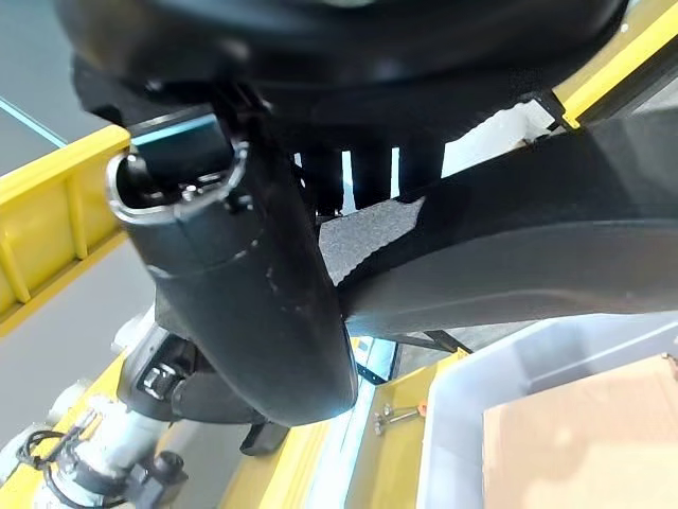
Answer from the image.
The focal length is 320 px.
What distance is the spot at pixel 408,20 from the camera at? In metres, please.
Estimated at 0.046 m.
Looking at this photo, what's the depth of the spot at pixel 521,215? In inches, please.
The depth is 2.8 in.
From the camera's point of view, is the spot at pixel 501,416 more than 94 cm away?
No.
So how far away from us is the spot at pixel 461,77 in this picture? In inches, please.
That's 2.2 in.
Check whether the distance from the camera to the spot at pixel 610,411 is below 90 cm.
Yes.
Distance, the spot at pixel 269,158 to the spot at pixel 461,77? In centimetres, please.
About 3.8 cm, straight-line.
